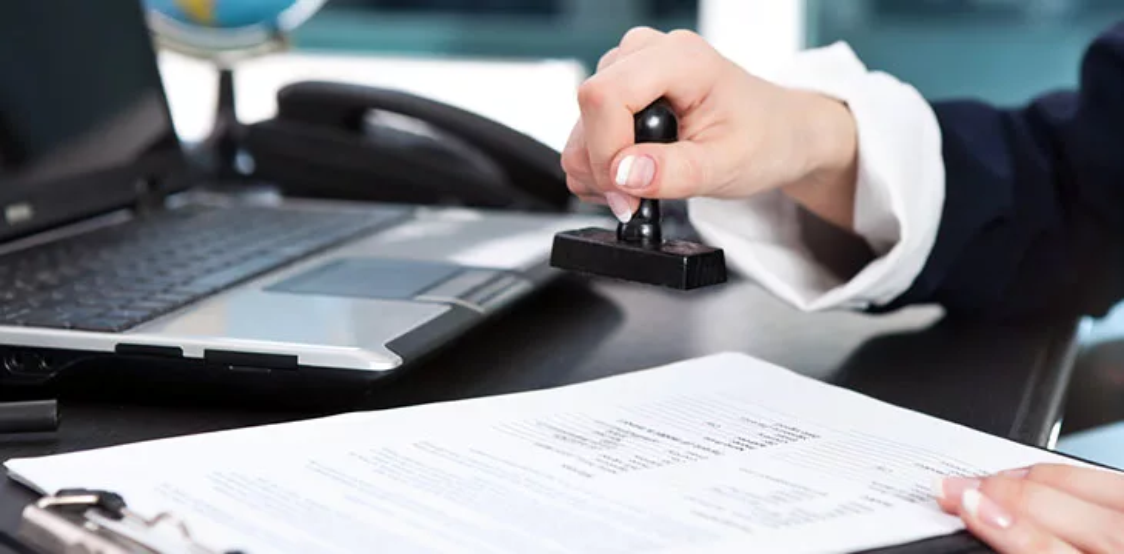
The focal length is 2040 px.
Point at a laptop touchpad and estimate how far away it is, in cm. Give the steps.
Pixel: (370, 279)
Endpoints: (267, 288), (462, 270)
Size in the image = √((462 − 267)² + (288 − 270)²) = 196 px
Actual size ≈ 8.6 cm
Depth = focal length × actual size / size in the image = 2040 × 8.6 / 196 = 89.5 cm
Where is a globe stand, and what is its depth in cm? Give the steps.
Pixel: (225, 97)
Endpoints: (216, 42), (231, 183)
Size in the image = √((231 − 216)² + (183 − 42)²) = 142 px
Actual size ≈ 8.9 cm
Depth = focal length × actual size / size in the image = 2040 × 8.9 / 142 = 127.9 cm
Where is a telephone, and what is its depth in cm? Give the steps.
Pixel: (398, 150)
Endpoints: (244, 128), (564, 174)
Size in the image = √((564 − 244)² + (174 − 128)²) = 323 px
Actual size ≈ 18.7 cm
Depth = focal length × actual size / size in the image = 2040 × 18.7 / 323 = 118.1 cm
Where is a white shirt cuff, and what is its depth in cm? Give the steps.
Pixel: (876, 200)
Endpoints: (781, 296), (910, 86)
Size in the image = √((910 − 781)² + (296 − 86)²) = 246 px
Actual size ≈ 11.4 cm
Depth = focal length × actual size / size in the image = 2040 × 11.4 / 246 = 94.5 cm
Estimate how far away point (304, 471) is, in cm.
69.8
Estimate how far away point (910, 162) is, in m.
0.947
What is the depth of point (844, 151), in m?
0.919
